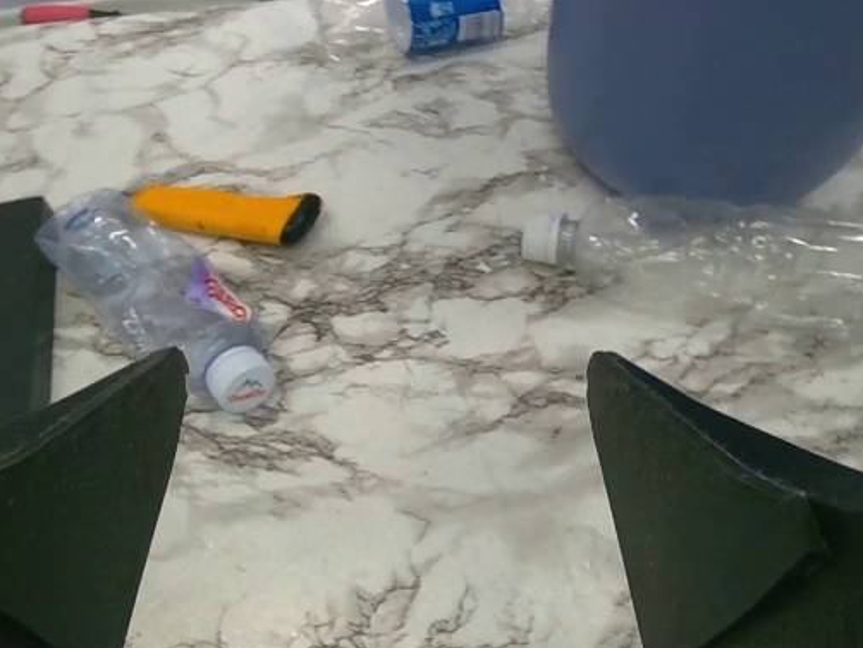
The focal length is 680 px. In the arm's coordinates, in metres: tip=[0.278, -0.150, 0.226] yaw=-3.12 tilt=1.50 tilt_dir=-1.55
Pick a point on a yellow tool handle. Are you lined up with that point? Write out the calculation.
Yellow tool handle: pixel (226, 213)
Where the gripper would land if lowered vertically: (401, 581)
Error right in the picture: about -0.113 m
Error up in the picture: about 0.209 m
Picture right, in the arm's axes = (cos(yaw), sin(yaw)) = (cos(-3.12), sin(-3.12)) = (-1.000, -0.022)
Picture up, in the arm's axes = (-sin(yaw), cos(yaw)) = (0.022, -1.000)
Move = error right * picture right + error up * picture up = -0.113 * (-1.000, -0.022) + 0.209 * (0.022, -1.000) = (0.118, -0.207) m
New position = tip + move = (0.278, -0.150) + (0.118, -0.207) = (0.396, -0.357) m
Length of the move = sqrt(0.118^2 + (-0.207)^2) = 0.238 m
Lined up (within 0.02 m)? 0.238 >= 0.02, so no
